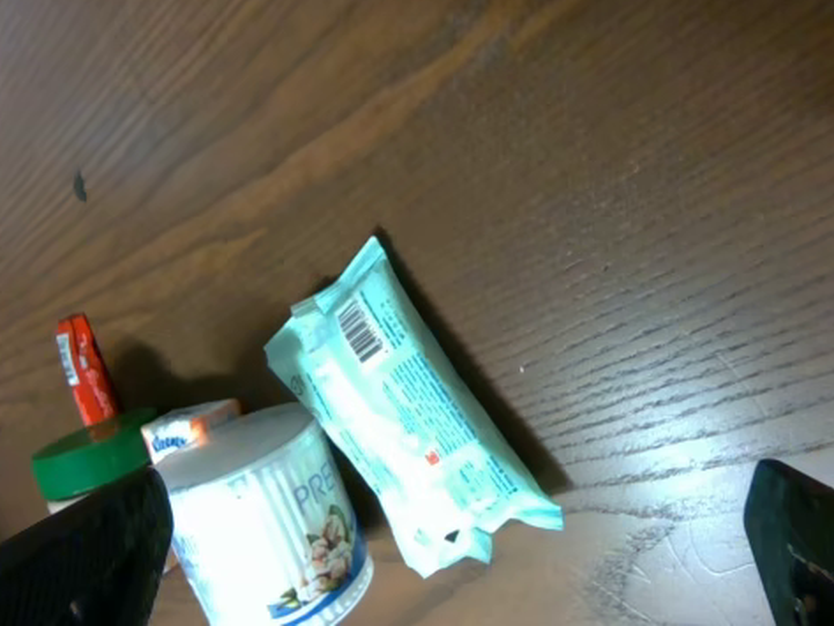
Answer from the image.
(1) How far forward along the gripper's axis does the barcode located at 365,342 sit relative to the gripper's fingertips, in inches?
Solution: 5.2
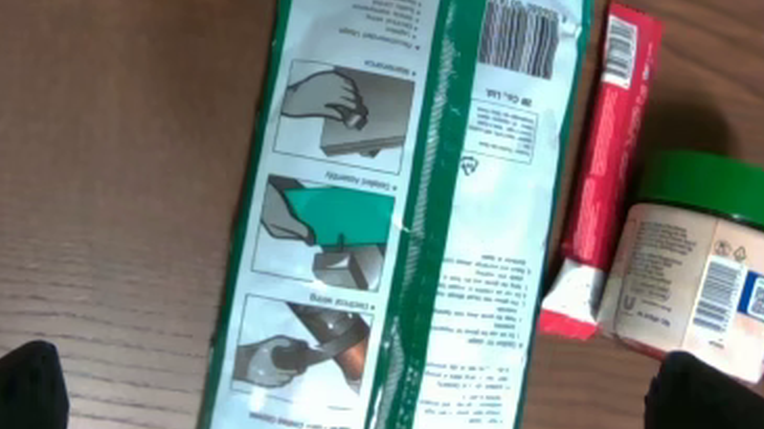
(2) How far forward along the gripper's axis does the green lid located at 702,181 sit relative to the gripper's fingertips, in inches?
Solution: 6.7
